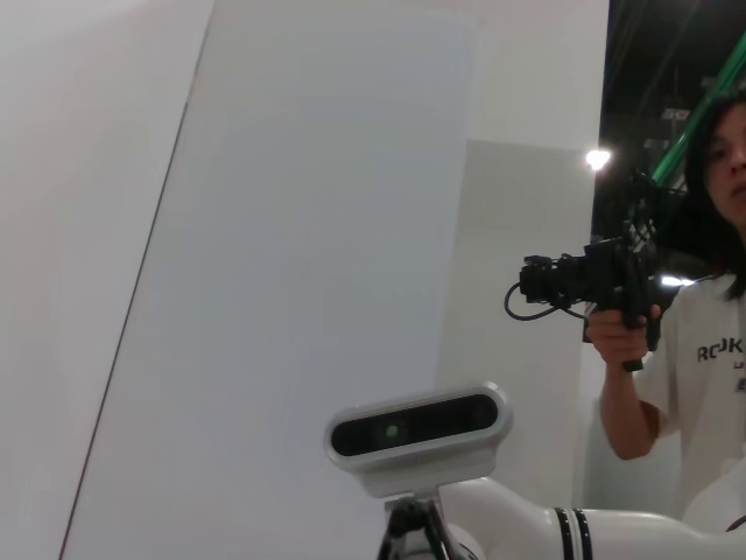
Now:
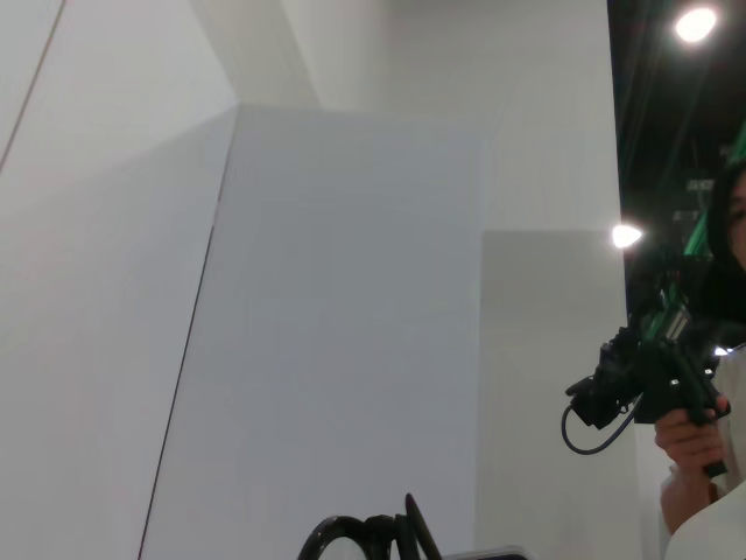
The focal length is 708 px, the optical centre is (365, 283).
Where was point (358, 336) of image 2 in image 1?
[331, 236]
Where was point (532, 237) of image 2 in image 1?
[508, 151]
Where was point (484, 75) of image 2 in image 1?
out of view
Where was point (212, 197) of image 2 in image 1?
[188, 73]
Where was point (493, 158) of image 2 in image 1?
[479, 63]
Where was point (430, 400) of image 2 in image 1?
[397, 307]
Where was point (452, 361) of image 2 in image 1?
[423, 270]
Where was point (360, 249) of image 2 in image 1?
[341, 146]
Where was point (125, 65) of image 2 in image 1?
out of view
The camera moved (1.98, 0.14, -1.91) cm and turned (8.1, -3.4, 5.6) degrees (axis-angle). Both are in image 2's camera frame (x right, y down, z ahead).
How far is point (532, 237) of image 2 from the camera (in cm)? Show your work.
Same point in image 1: (508, 151)
Lens distortion: small
Without the rotation = (508, 151) rotated by (-8.1, 3.4, -5.6) degrees = (541, 236)
Parallax in x = 541 - 532 = 9 px, too small to triangulate
Depth ≈ 213.1 cm
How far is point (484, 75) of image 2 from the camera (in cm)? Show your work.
Same point in image 1: out of view, so can't triangulate
Depth ≈ 246.3 cm
